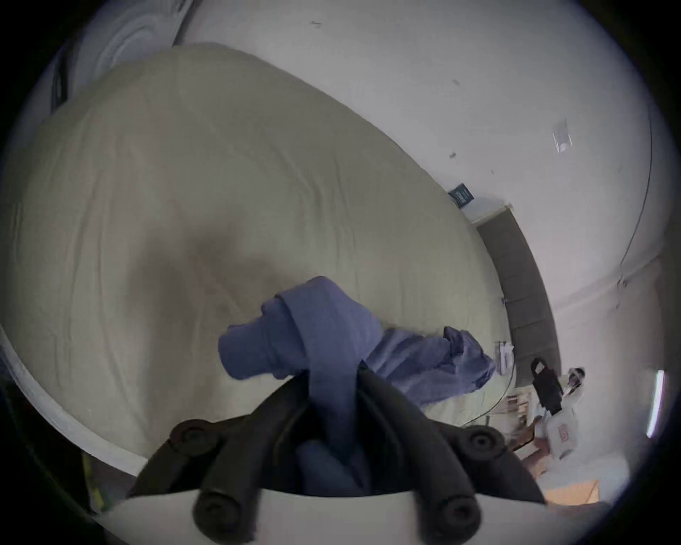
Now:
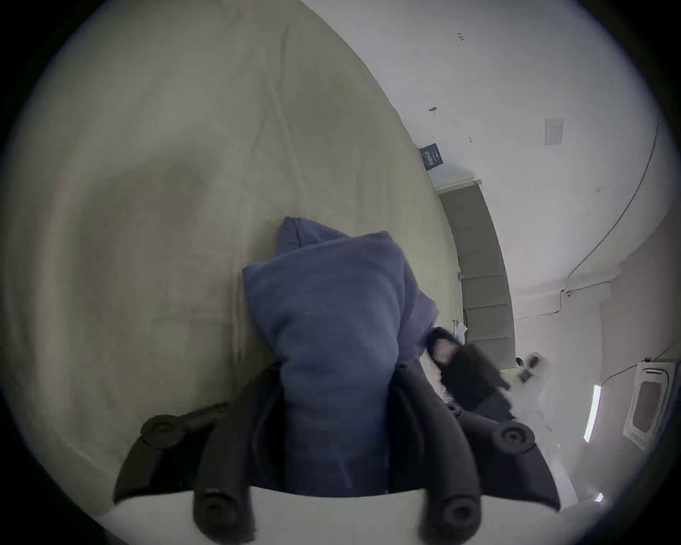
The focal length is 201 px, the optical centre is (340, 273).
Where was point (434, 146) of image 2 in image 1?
[462, 185]
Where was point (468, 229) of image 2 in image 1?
[506, 255]
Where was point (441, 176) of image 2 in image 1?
[474, 210]
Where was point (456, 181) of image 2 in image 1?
[489, 211]
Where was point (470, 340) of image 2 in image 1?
[519, 357]
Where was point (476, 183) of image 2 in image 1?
[507, 208]
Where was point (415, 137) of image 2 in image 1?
[443, 183]
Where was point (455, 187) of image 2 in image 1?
[490, 216]
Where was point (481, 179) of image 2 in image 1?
[511, 202]
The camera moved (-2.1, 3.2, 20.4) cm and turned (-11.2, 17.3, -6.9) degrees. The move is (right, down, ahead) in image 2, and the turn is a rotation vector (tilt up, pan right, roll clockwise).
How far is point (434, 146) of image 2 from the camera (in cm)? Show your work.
In image 1: (462, 185)
Lens distortion: too large to triangulate
Depth ~ 93.2 cm
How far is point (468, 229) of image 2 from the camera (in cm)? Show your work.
In image 1: (506, 255)
Lens distortion: too large to triangulate
Depth ~ 100.2 cm
